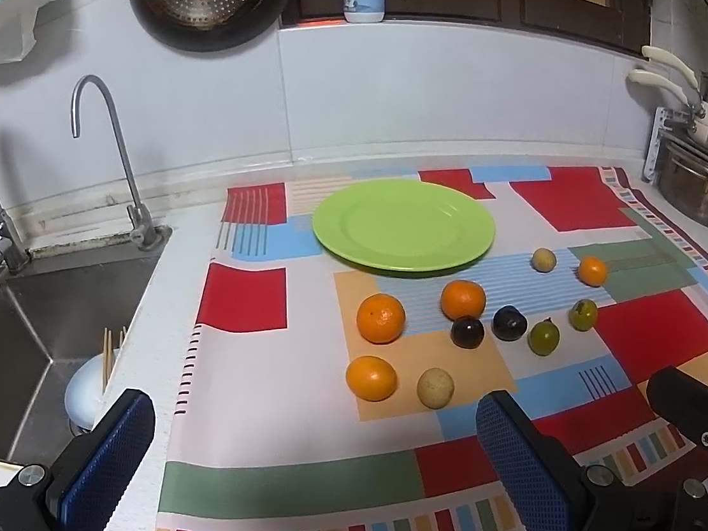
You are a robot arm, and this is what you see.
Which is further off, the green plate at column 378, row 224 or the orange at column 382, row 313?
the green plate

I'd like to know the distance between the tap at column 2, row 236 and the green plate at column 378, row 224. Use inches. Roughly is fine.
~23 in

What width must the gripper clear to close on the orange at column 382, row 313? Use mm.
~39 mm

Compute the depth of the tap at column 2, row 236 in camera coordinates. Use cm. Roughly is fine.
~49 cm

